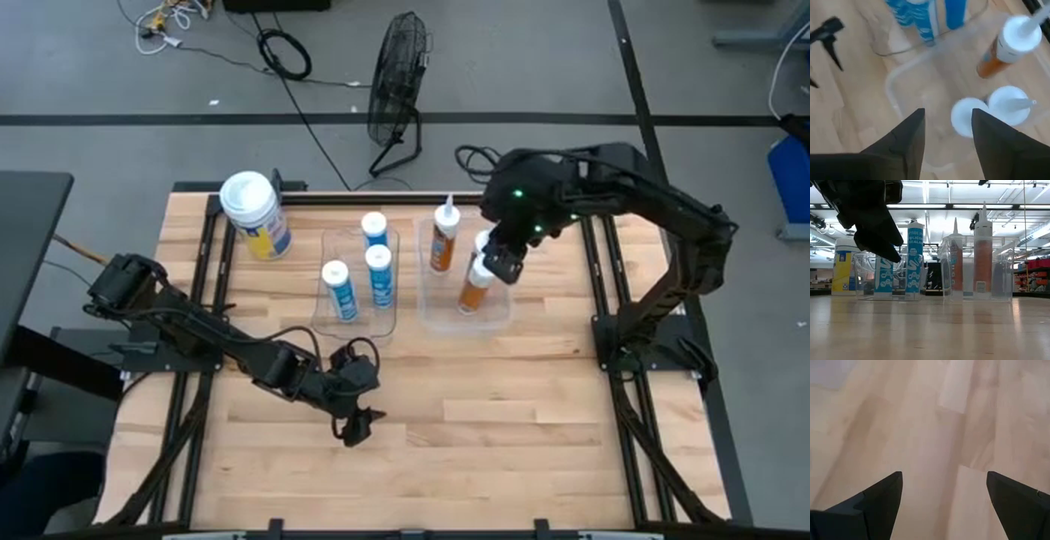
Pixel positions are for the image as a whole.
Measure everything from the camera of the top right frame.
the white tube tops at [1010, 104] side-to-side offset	right: 7.9 cm
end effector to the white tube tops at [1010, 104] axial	9.2 cm
